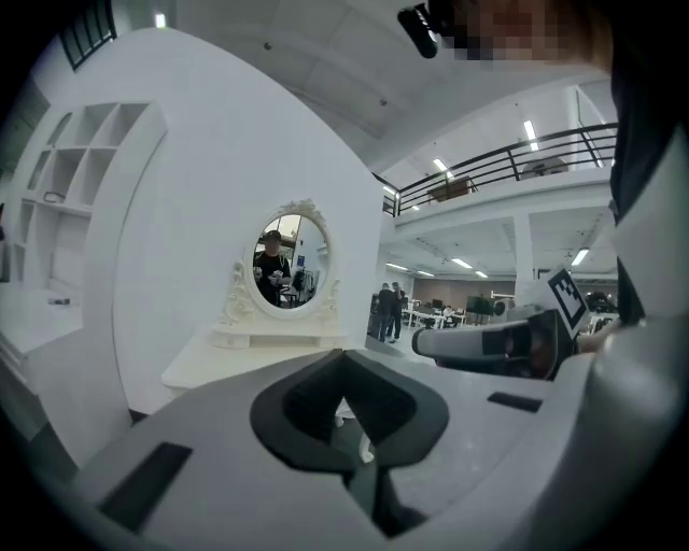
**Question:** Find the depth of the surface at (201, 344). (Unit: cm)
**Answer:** I'd estimate 56.5 cm.

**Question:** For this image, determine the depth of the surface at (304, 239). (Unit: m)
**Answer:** 0.982 m.

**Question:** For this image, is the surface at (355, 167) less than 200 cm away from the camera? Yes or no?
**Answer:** yes

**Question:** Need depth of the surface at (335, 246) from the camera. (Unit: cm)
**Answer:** It's 103.8 cm away.

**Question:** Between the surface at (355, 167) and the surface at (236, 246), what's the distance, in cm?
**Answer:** I get 103.5 cm.

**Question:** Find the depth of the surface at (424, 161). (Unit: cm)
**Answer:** 419.4 cm.

